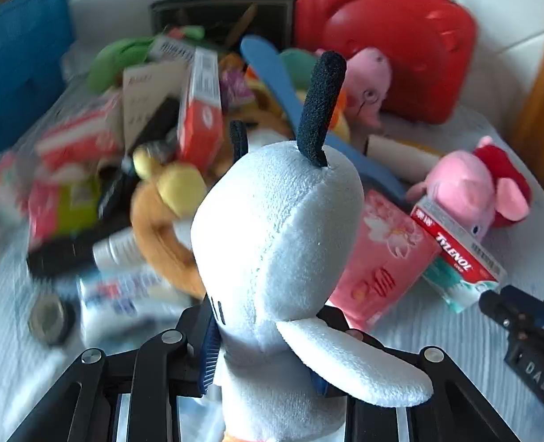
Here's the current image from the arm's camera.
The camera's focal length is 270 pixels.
**Question:** When you look at this photo, can you tell me which of the two, the surface at (104, 124) or the white plush toy @ (281, 247), is positioned farther away from the camera that took it?
**Answer:** the surface at (104, 124)

**Question:** How far is the white plush toy @ (281, 247) located from the surface at (104, 124)?
**Answer:** roughly 260 millimeters

**Question:** Kindly provide the distance between the surface at (335, 245) and the surface at (129, 153).
**Answer:** roughly 235 millimeters

**Question:** From this vantage point, how far off is the surface at (129, 153)?
**Answer:** roughly 236 millimeters

**Question:** If you measured straight from the surface at (270, 431) to the surface at (356, 290) with a ruler, what would you get?
**Answer:** roughly 109 millimeters

